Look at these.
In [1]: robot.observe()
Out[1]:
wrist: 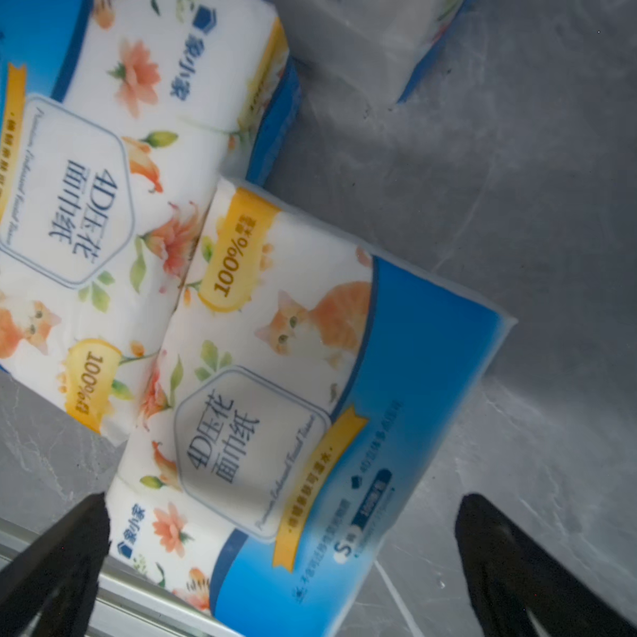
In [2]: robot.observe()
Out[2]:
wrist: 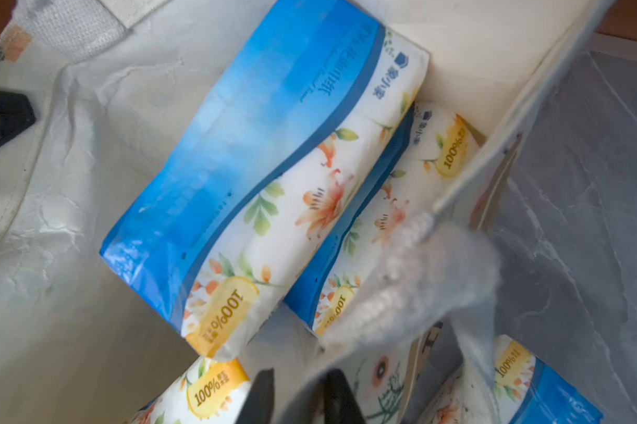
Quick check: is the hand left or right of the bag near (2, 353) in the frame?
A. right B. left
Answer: A. right
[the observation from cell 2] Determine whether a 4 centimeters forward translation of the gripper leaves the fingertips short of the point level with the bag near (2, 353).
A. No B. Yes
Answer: B. Yes
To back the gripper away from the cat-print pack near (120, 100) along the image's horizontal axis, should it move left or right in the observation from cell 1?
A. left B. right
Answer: B. right
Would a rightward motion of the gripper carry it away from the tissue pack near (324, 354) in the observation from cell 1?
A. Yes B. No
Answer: B. No
